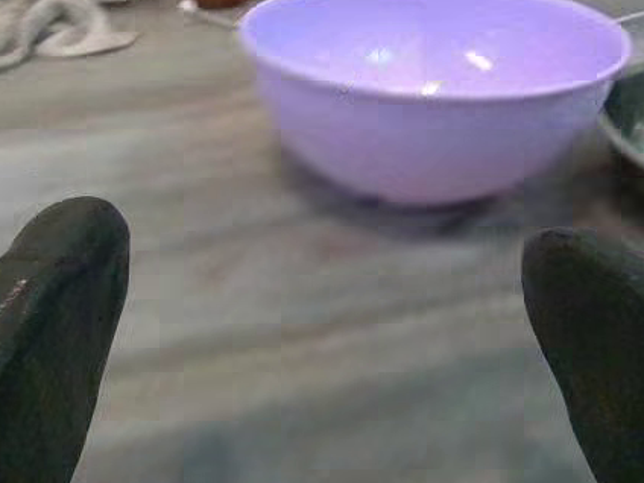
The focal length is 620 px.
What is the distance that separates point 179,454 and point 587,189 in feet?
0.62

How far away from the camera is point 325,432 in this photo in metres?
0.17

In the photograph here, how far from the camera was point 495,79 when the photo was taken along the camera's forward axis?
27.0 cm

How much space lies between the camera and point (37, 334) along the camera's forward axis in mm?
65

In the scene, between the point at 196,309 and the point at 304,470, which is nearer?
the point at 304,470

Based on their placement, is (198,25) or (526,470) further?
(198,25)

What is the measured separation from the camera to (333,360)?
0.601 ft

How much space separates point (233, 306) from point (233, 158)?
95 millimetres

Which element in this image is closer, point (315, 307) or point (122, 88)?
point (315, 307)

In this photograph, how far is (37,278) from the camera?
0.07m

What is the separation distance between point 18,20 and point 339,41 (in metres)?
0.24

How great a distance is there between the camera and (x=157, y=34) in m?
0.42

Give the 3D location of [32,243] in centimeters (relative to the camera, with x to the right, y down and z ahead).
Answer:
(-3.7, 0.0, 7.7)

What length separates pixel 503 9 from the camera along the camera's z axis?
27.4cm

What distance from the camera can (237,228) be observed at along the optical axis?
23.4cm

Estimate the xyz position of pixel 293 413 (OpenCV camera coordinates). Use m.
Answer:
(-0.008, 0.046, 0.169)

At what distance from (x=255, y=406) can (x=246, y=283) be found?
0.05 m

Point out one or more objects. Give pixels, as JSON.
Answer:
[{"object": "lilac bowl", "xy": [433, 82]}]
